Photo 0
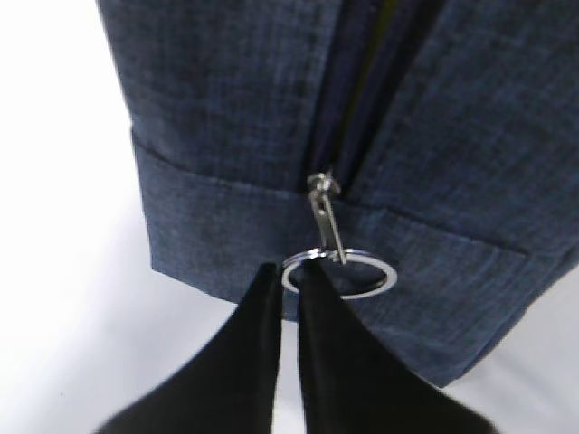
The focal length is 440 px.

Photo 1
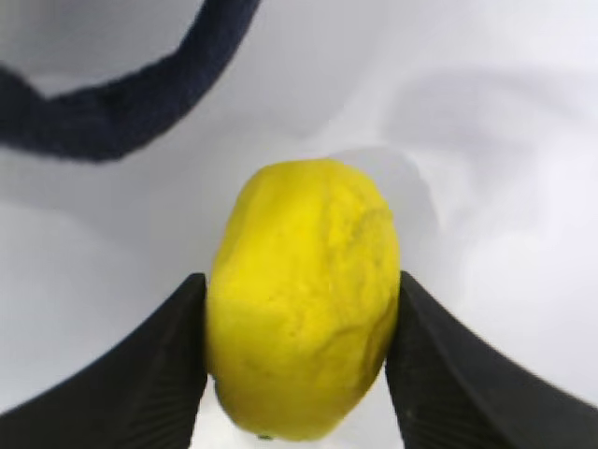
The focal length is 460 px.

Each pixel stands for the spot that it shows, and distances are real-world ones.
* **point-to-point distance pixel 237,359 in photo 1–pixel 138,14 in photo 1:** 13.4 centimetres.
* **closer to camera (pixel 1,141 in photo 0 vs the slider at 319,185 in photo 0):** The slider at 319,185 in photo 0.
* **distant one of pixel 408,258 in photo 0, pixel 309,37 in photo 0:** Pixel 408,258 in photo 0.
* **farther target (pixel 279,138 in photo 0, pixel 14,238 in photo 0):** Pixel 14,238 in photo 0.
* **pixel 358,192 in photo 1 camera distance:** 10.7 centimetres.
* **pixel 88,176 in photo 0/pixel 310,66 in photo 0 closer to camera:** Pixel 310,66 in photo 0.
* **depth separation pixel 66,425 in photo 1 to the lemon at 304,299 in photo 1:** 3.1 centimetres.
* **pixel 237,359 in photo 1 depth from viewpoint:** 9.3 centimetres.
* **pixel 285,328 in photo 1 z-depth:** 9.0 centimetres.
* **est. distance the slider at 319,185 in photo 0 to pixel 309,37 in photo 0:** 3.1 centimetres.
